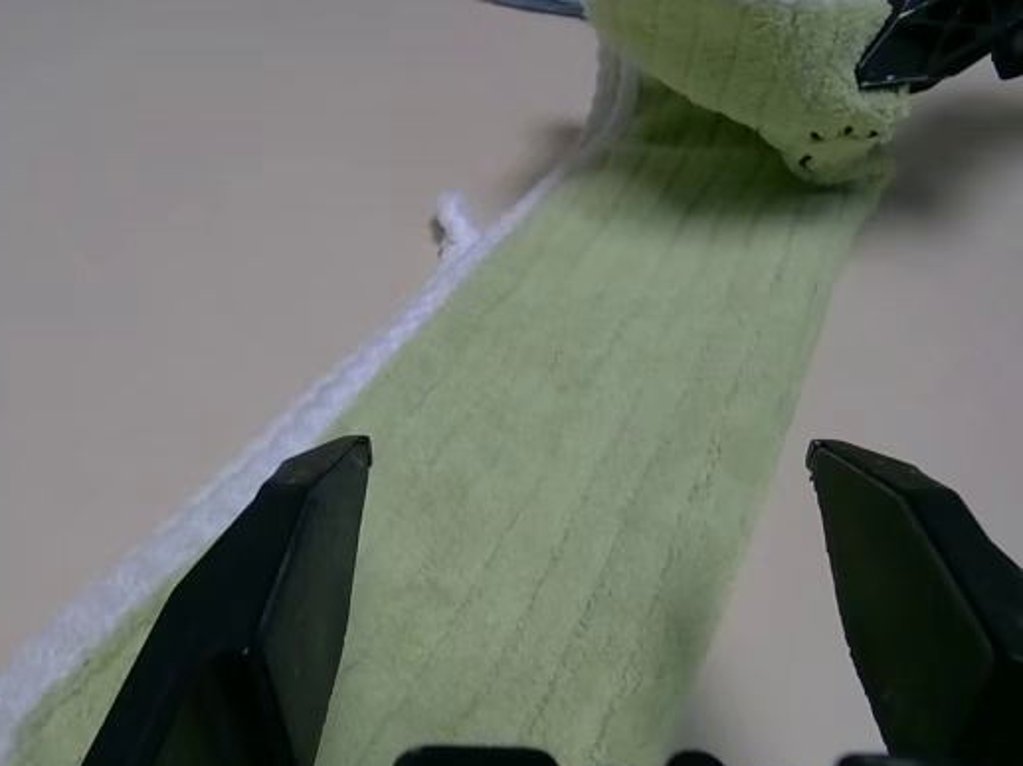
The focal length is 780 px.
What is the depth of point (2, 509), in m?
0.180
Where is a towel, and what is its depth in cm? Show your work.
Location: (576, 406)
Edges: (343, 365), (697, 661)
Apparent span = sqrt((697 - 343)^2 + (661 - 365)^2) = 461 px
True span ≈ 11.9 cm
Depth = focal length * true span / apparent span = 780 * 11.9 / 461 = 20.1 cm
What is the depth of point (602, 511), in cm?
18.6
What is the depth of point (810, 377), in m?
0.225
